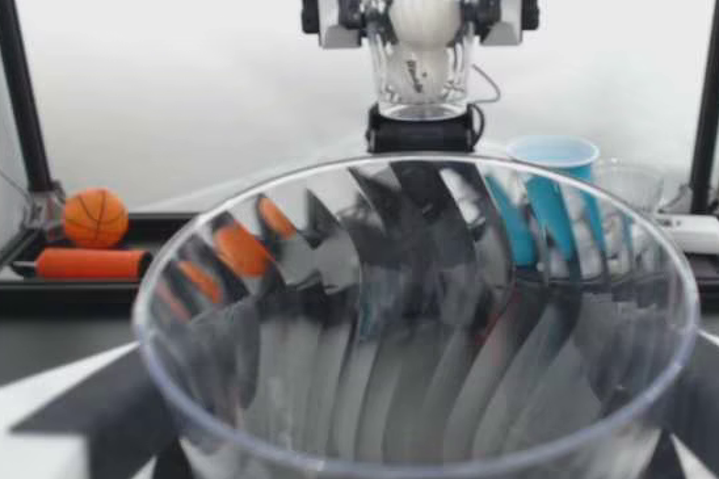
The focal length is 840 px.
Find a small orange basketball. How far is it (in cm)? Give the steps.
Location: (95, 218)
Endpoints: (63, 218), (127, 218)
Size in the image = 127 − 63 = 64 px
True size ≈ 6.4 cm
Distance = focal length × true size ÷ size in the image = 840 × 6.4 ÷ 64 = 84.0 cm
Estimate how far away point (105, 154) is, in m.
0.97
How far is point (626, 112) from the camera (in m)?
0.99
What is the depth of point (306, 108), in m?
1.05
